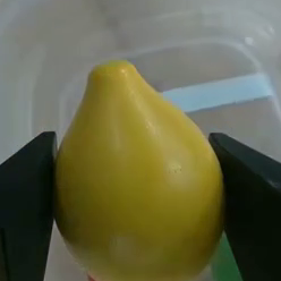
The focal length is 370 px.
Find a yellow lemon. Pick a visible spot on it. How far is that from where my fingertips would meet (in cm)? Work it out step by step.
Where the fingertips would meet: pixel (142, 149), depth: about 10.9 cm
Yellow lemon: pixel (136, 184), depth: about 7.9 cm
Forward = object depth - fingertip depth = 7.9 - 10.9 = -3.0 cm
Right of the fingertips: about -0.4 cm
Down from the fingertips: about 0.2 cm
Distance = sqrt(forward^2 + right^2 + down^2) = sqrt((-3.0)^2 + (-0.4)^2 + 0.2^2) = 3.0 cm
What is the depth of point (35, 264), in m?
0.082
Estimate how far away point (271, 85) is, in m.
0.180
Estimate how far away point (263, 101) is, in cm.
17.8
